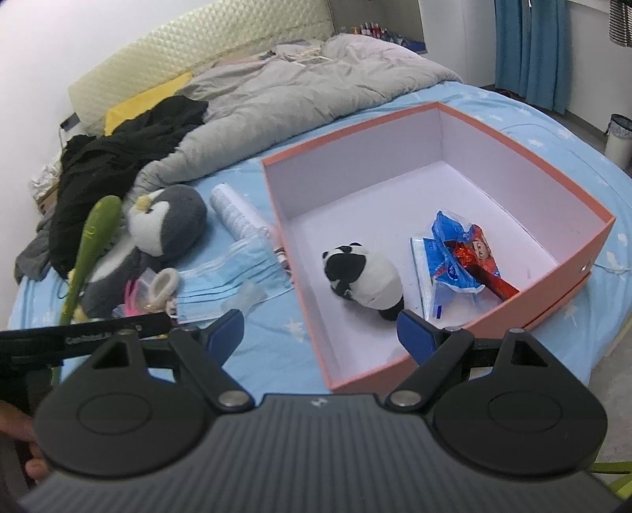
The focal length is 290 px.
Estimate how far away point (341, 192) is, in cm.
47.9
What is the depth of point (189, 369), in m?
0.066
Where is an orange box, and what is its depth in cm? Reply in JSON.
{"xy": [561, 190], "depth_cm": 24.0}
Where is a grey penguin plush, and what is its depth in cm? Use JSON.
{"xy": [166, 221], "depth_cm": 42.5}
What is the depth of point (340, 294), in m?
0.318
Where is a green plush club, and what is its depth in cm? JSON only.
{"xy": [93, 245], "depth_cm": 37.2}
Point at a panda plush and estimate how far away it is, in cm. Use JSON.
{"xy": [365, 278], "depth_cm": 27.1}
